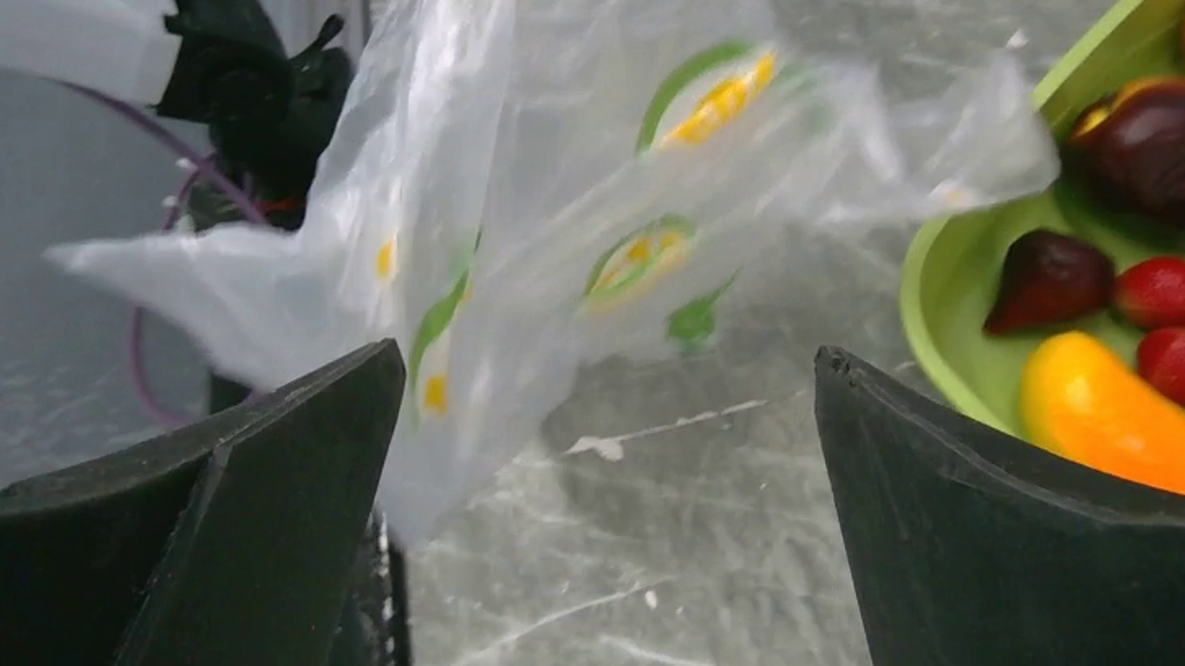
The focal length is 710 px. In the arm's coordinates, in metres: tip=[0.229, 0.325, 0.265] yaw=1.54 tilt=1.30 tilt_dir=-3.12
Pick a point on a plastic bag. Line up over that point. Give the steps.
Plastic bag: at (562, 39)
Where the gripper would land: (711, 502)
Error right in the image ~ -0.020 m
Error up in the image ~ 0.112 m
Image right, in the arm's axes = (cos(yaw), sin(yaw)) = (cos(1.54), sin(1.54)) = (0.031, 1.000)
Image up, in the arm's axes = (-sin(yaw), cos(yaw)) = (-1.000, 0.031)
Move = error right * image right + error up * image up = -0.020 * (0.031, 1.000) + 0.112 * (-1.000, 0.031) = (-0.113, -0.017) m
New position = tip + move = (0.229, 0.325) + (-0.113, -0.017) = (0.116, 0.308) m
Distance to move = sqrt((-0.113)**2 + (-0.017)**2) = 0.114 m
Lined up before moving (within 0.02 m)? 0.114 >= 0.02, so no
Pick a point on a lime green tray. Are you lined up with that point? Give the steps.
Lime green tray: at (1127, 48)
Where the gripper would land: (711, 502)
Error right in the image ~ 0.235 m
Error up in the image ~ 0.218 m
Image right, in the arm's axes = (cos(yaw), sin(yaw)) = (cos(1.54), sin(1.54)) = (0.031, 1.000)
Image up, in the arm's axes = (-sin(yaw), cos(yaw)) = (-1.000, 0.031)
Move = error right * image right + error up * image up = 0.235 * (0.031, 1.000) + 0.218 * (-1.000, 0.031) = (-0.211, 0.242) m
New position = tip + move = (0.229, 0.325) + (-0.211, 0.242) = (0.018, 0.567) m
Distance to move = sqrt((-0.211)**2 + 0.242**2) = 0.321 m
Lined up (within 0.02 m)? 0.321 >= 0.02, so no
